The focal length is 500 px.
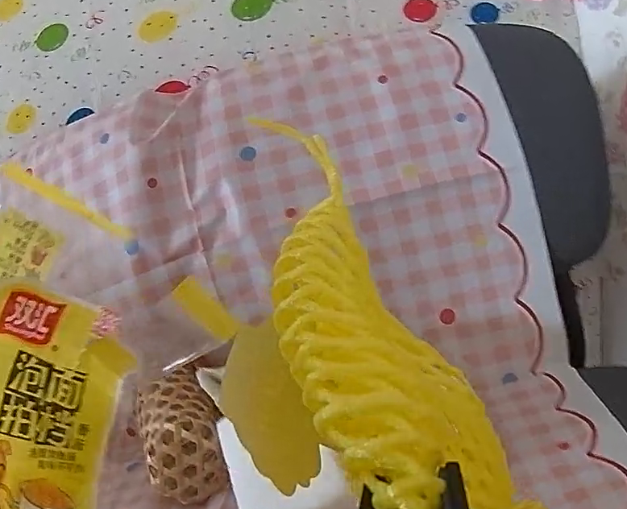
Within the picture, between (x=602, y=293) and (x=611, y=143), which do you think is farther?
(x=602, y=293)

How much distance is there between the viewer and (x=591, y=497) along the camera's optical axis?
0.241 m

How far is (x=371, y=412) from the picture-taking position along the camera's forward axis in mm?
105

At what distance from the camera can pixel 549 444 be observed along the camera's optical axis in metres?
0.308

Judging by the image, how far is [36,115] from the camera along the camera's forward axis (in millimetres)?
586

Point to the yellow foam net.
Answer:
[376, 355]

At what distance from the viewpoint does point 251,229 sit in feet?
1.461

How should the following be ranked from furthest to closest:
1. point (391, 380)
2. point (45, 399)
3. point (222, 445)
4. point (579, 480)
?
point (222, 445)
point (579, 480)
point (45, 399)
point (391, 380)

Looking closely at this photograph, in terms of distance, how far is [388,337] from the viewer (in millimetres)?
125

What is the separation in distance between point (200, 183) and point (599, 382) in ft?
1.308

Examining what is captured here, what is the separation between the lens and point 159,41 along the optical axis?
59.1cm

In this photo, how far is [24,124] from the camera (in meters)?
0.585

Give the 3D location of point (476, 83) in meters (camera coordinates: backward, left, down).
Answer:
(-0.438, -0.145, -0.169)

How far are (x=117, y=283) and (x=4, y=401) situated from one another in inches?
10.69

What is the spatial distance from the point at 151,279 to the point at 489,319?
31.6 centimetres

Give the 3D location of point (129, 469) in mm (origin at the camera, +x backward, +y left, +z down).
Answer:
(-420, 184, 192)

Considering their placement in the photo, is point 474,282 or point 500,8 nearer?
point 474,282

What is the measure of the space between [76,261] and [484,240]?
395mm
